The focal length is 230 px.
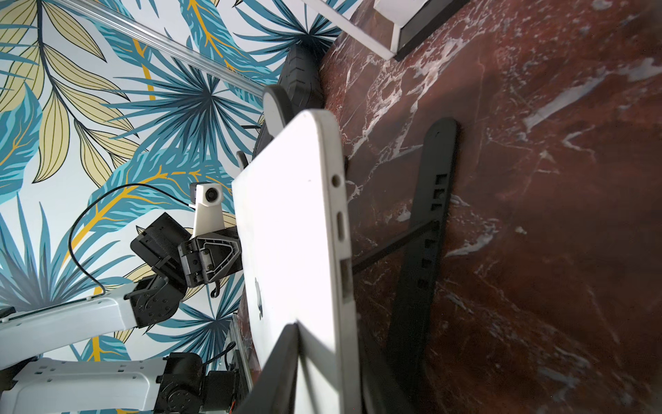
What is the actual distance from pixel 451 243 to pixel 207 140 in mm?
819

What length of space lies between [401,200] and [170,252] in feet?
1.25

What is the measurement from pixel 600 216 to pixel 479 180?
5.9 cm

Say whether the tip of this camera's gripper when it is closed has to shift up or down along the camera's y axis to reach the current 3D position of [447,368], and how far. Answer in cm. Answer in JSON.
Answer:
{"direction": "down", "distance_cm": 4.4}

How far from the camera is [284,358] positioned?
7.4cm

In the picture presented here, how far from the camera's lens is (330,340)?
6.9 cm

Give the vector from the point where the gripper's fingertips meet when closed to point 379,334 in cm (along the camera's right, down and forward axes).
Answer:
(4.5, 5.3, 10.3)

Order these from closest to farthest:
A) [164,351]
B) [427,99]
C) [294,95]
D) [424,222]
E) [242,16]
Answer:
[424,222] < [427,99] < [294,95] < [242,16] < [164,351]

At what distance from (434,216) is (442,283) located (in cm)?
4.4

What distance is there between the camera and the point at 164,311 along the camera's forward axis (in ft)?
1.28

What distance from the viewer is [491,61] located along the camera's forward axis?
169mm

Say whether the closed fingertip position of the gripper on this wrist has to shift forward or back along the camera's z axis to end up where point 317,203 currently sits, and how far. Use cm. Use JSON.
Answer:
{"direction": "back", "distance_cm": 2.9}

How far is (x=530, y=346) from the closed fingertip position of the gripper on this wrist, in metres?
0.10

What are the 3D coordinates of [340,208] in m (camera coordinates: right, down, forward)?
(0.004, 0.001, 0.066)

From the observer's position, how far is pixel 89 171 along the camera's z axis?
25.40 inches

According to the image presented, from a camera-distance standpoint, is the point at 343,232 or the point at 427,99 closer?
the point at 343,232

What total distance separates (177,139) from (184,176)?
0.371ft

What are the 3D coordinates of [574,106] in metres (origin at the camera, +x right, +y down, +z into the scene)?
(0.130, -0.047, 0.121)

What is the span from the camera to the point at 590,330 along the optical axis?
0.318 feet

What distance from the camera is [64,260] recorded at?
615 mm

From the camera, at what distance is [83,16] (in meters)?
0.66

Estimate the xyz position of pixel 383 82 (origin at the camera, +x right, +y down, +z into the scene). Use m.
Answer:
(0.074, -0.145, 0.299)

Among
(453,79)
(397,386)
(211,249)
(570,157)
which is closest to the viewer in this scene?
(397,386)

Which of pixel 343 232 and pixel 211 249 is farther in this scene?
pixel 211 249

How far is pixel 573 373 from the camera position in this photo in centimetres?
9.8

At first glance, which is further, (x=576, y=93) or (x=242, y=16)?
(x=242, y=16)

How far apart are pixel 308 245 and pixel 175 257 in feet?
1.33
